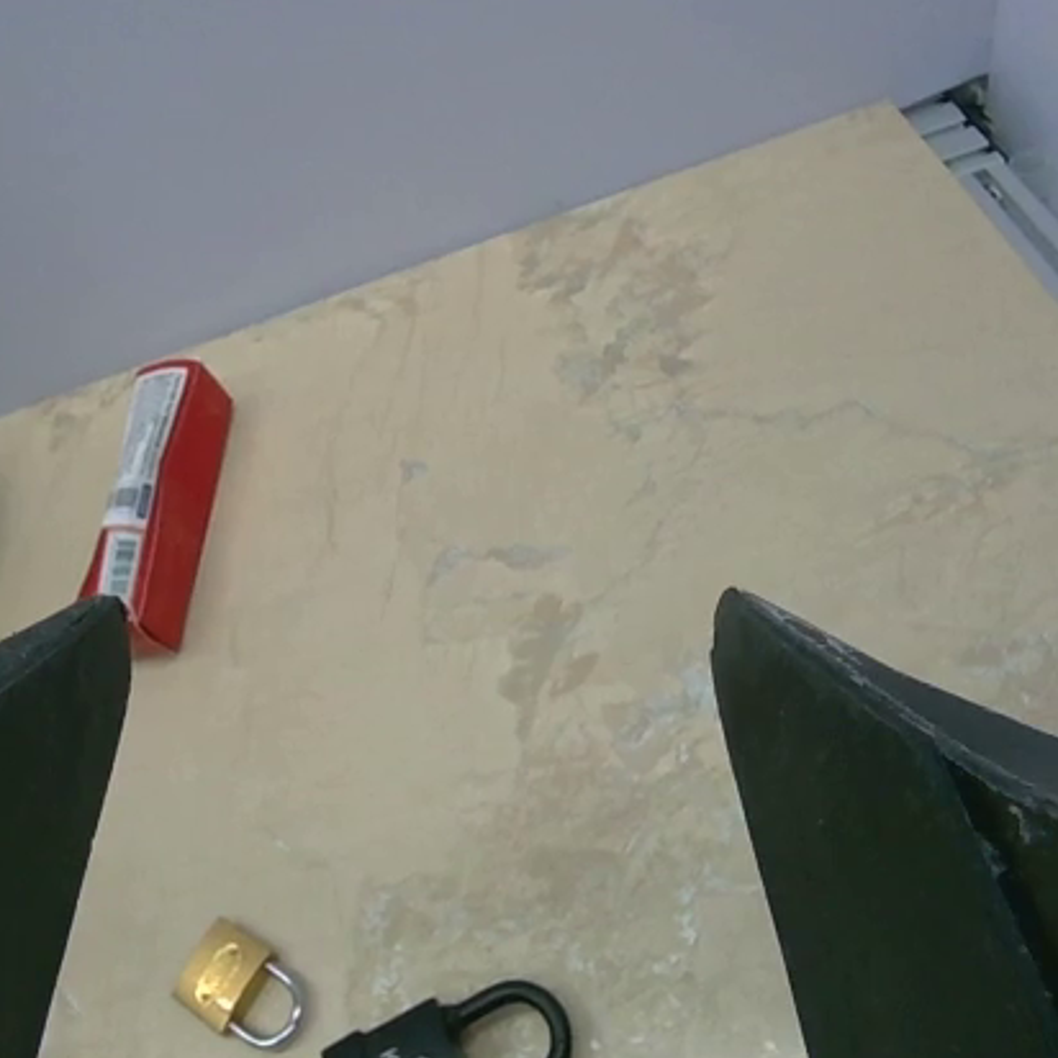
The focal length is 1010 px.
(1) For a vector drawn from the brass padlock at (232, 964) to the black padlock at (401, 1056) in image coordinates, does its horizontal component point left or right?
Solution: right
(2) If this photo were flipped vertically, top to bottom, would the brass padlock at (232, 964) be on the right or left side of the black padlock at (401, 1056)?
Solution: left
